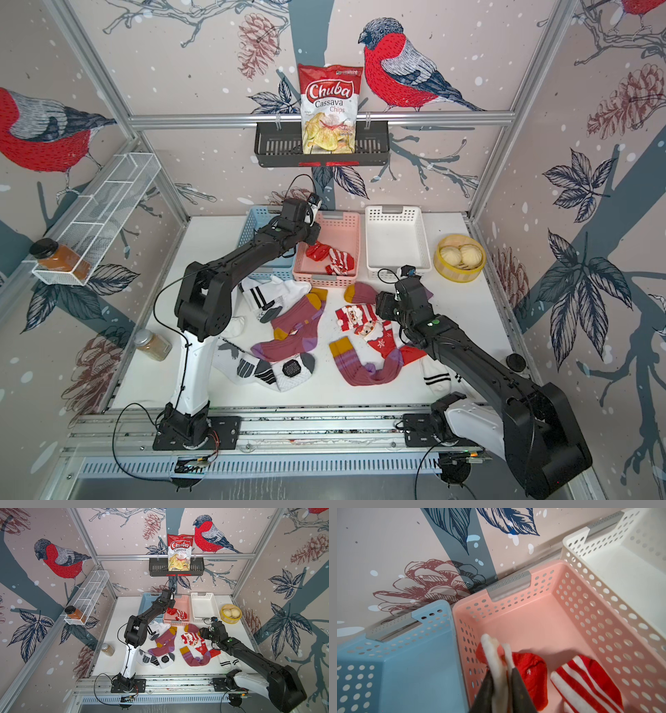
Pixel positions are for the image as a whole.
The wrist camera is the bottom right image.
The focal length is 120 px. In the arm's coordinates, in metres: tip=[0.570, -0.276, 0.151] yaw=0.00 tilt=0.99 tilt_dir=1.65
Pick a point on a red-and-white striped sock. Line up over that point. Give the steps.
Red-and-white striped sock: at (583, 682)
Going straight down, the gripper lands at: (500, 673)
Error right in the image ~ 0.102 m
Error up in the image ~ -0.009 m
Image right, in the arm's axes = (cos(yaw), sin(yaw)) = (cos(0.00), sin(0.00)) = (1.000, 0.000)
Image up, in the arm's axes = (-sin(yaw), cos(yaw)) = (0.000, 1.000)
Move = error right * image right + error up * image up = 0.102 * (1.000, 0.000) + (-0.009) * (0.000, 1.000) = (0.102, -0.009) m
Goal = tip + move = (0.570, -0.276) + (0.102, -0.009) = (0.672, -0.285) m
Length of the move = sqrt(0.102**2 + (-0.009)**2) = 0.102 m
Already lined up (within 0.02 m)? 0.102 >= 0.02, so no
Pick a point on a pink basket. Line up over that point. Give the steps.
Pink basket: at (515, 618)
Going straight down, the gripper lands at: (500, 673)
Error right in the image ~ 0.016 m
Error up in the image ~ 0.102 m
Image right, in the arm's axes = (cos(yaw), sin(yaw)) = (cos(0.00), sin(0.00)) = (1.000, 0.000)
Image up, in the arm's axes = (-sin(yaw), cos(yaw)) = (0.000, 1.000)
Move = error right * image right + error up * image up = 0.016 * (1.000, 0.000) + 0.102 * (0.000, 1.000) = (0.016, 0.102) m
Goal = tip + move = (0.570, -0.276) + (0.016, 0.102) = (0.586, -0.174) m
Length of the move = sqrt(0.016**2 + 0.102**2) = 0.103 m
Already lined up (within 0.02 m)? 0.103 >= 0.02, so no
